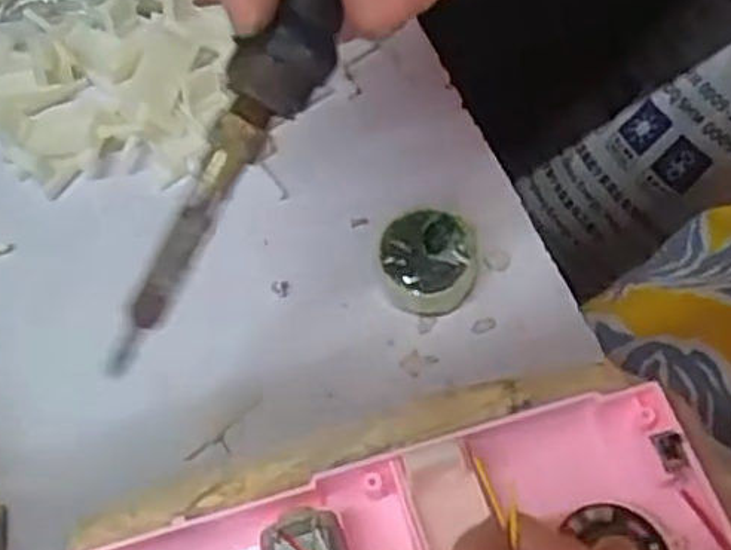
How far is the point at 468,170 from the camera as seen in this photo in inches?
12.77

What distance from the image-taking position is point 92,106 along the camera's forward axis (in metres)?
0.338

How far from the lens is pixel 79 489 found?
272 mm

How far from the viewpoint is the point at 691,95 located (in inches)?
32.13

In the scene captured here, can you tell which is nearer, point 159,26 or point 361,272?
point 361,272

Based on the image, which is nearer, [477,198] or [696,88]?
[477,198]

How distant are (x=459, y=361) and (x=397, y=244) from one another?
43 millimetres

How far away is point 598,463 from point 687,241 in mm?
213

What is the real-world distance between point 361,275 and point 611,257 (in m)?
0.641

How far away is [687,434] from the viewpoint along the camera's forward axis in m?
0.236

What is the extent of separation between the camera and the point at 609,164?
2.850ft

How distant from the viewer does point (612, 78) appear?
91.2cm

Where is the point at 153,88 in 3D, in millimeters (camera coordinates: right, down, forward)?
(-81, -71, 330)

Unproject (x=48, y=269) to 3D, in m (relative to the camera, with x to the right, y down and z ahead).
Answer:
(-0.113, -0.002, 0.308)

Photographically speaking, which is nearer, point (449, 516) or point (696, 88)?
point (449, 516)

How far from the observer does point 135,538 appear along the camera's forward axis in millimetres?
225

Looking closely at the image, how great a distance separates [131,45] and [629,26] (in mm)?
651

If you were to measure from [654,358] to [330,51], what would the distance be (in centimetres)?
22.2

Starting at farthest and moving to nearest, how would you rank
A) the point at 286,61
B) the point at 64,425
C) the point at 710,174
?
the point at 710,174
the point at 64,425
the point at 286,61

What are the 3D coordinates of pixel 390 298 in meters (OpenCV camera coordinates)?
(0.008, 0.008, 0.302)

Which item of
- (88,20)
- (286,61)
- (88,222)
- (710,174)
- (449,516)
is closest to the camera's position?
(286,61)

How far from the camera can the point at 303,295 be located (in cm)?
30.3

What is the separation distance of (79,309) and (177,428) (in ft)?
0.188
